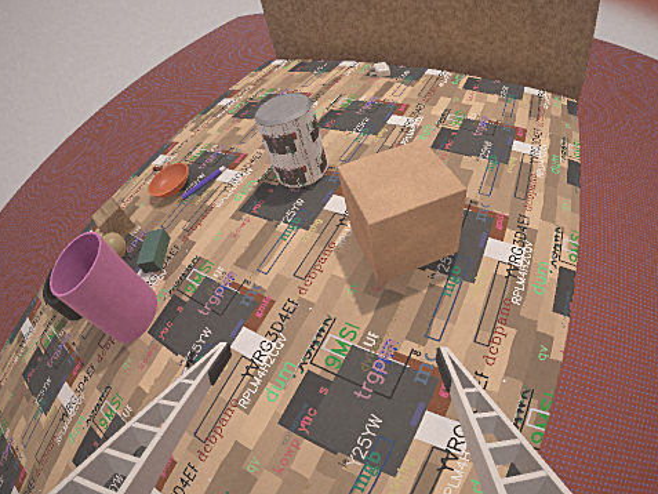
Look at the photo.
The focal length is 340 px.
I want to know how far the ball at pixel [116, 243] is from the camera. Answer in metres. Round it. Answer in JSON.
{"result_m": 0.43}

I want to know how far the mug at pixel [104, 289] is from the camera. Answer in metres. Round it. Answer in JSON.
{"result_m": 0.31}

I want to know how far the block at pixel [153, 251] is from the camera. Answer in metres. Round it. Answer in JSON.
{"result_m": 0.42}

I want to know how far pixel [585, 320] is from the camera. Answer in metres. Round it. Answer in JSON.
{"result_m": 1.07}

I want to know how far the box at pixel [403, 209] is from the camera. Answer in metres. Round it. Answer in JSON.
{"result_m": 0.28}

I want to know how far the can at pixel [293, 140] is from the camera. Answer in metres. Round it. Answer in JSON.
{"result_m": 0.40}

